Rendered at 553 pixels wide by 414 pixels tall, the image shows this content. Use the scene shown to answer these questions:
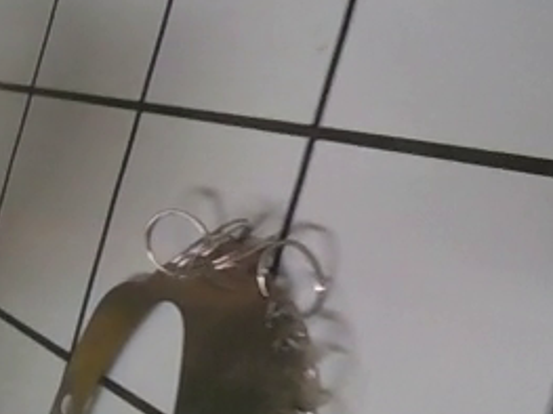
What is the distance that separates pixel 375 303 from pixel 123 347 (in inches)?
4.59

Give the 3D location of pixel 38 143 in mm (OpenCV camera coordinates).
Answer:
(-106, -28, 382)

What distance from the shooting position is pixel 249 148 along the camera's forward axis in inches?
10.56

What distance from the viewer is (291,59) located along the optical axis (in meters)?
0.263

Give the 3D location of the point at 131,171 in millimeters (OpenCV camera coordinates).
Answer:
(-54, -13, 319)

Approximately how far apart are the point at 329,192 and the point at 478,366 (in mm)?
72

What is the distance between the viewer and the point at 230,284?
258mm

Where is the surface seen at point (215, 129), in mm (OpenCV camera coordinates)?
(-20, -26, 284)

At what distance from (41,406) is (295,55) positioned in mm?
174

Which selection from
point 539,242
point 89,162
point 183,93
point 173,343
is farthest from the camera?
point 89,162

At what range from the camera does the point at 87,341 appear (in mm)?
313

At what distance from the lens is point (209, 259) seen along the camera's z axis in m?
0.269

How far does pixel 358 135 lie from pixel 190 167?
0.254 feet

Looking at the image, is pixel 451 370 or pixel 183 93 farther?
pixel 183 93

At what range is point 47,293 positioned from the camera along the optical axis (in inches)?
13.58

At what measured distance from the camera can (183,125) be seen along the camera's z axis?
0.981 feet

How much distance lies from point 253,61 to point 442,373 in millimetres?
129

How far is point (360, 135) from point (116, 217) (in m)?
0.123

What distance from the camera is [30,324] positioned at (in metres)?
0.350

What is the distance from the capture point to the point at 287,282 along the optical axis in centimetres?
24.0

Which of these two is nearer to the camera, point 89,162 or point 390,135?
point 390,135

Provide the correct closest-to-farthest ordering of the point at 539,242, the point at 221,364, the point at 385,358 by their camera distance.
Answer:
the point at 539,242, the point at 385,358, the point at 221,364

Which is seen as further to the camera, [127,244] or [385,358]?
[127,244]
